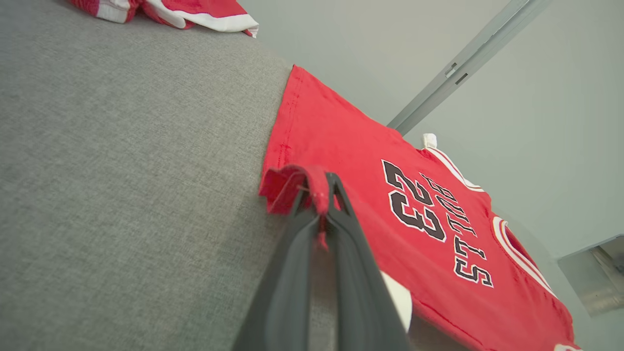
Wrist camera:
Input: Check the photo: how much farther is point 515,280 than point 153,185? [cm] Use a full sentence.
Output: Measured from the camera, point 515,280 sits behind point 153,185 by 16.2 cm.
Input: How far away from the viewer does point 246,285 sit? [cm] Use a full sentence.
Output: Judging by eye, point 246,285 is 13.4 cm from the camera.
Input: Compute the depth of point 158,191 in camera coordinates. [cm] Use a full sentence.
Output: The z-distance from the camera to point 158,191 is 13.7 cm.
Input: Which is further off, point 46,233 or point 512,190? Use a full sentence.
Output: Of the pair point 46,233 and point 512,190, the one farther out is point 512,190.
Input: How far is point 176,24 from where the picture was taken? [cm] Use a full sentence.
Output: The photo places point 176,24 at a depth of 24.5 cm.
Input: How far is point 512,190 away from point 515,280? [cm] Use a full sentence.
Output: The direct distance between point 512,190 and point 515,280 works out to 71.6 cm.
